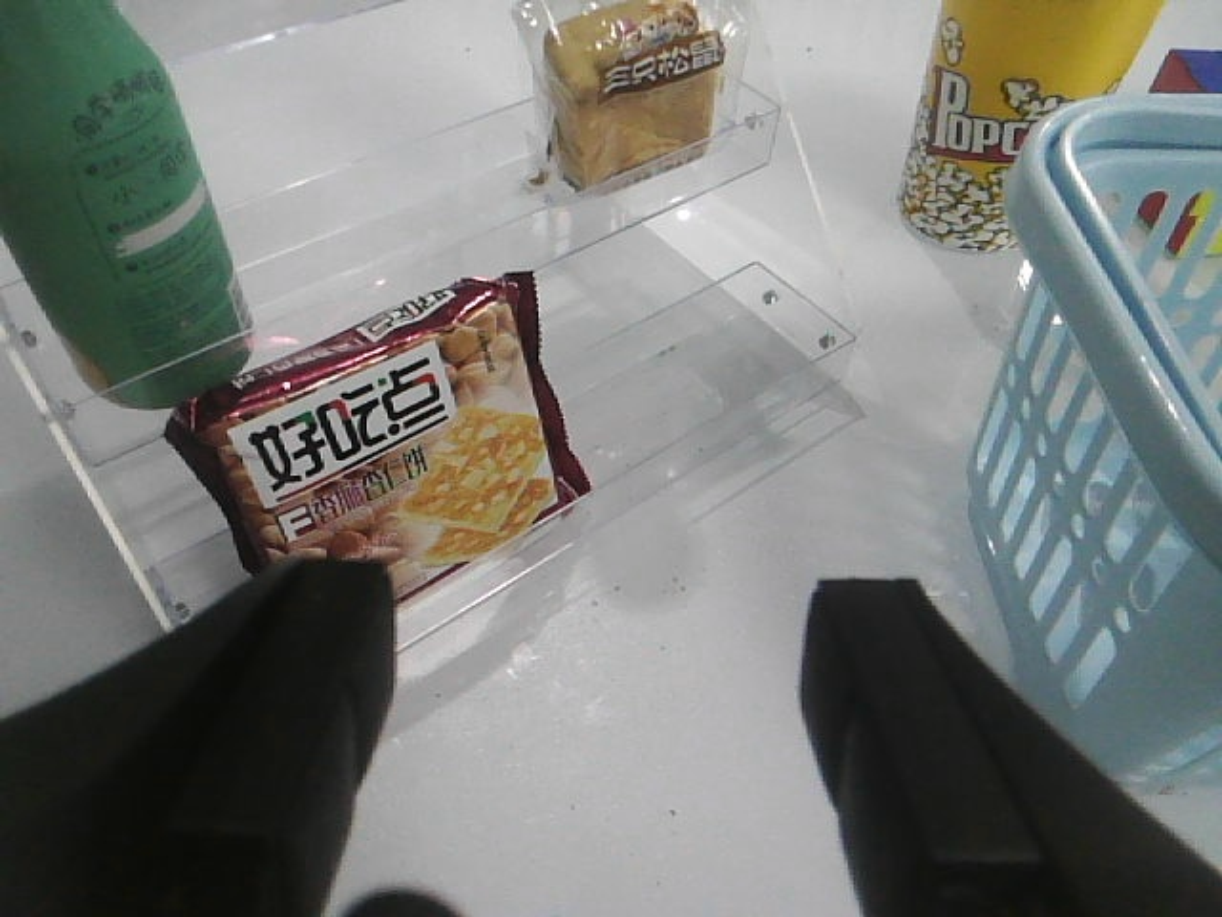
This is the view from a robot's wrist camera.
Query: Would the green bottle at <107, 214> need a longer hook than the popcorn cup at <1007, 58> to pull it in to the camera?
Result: no
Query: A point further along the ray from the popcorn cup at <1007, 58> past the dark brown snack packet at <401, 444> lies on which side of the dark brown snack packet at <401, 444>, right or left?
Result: left
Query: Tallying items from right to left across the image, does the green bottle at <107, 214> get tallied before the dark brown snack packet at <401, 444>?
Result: no
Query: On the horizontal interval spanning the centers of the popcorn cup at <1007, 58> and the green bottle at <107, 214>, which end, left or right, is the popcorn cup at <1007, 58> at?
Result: right
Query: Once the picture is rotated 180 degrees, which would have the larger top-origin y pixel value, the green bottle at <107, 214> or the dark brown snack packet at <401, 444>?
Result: the green bottle
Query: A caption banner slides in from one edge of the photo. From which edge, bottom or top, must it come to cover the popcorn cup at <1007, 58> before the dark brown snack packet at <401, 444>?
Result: top
